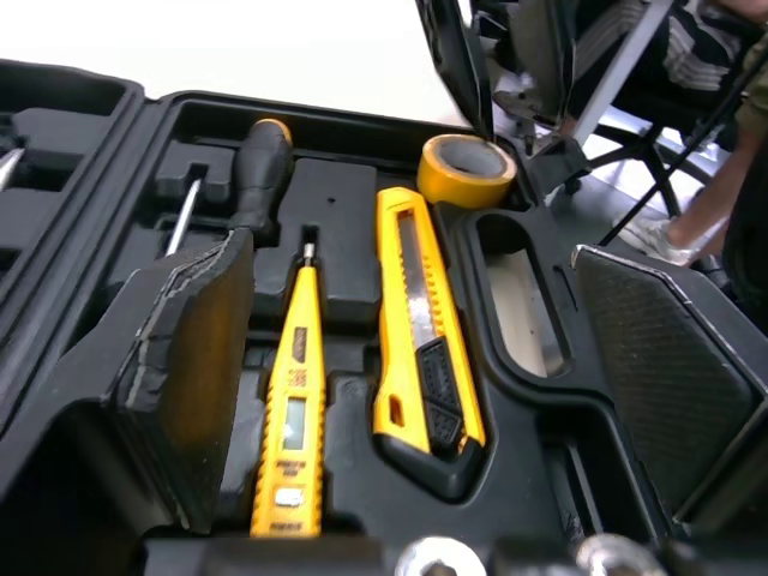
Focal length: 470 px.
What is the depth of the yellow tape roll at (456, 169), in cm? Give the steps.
True span ≈ 4.5 cm
Edge pixels: (420, 164), (511, 178)
Apparent span = √((511 - 420)² + (178 - 164)²) = 92 px
Depth = focal length · true span / apparent span = 470 · 4.5 / 92 = 23.0 cm
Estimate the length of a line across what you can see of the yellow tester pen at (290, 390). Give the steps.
True span ≈ 1.8 cm
Edge pixels: (269, 389), (324, 392)
Apparent span = √((324 - 269)² + (392 - 389)²) = 55 px
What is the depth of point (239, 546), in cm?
4.6
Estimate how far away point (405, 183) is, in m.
0.246
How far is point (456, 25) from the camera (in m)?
0.203
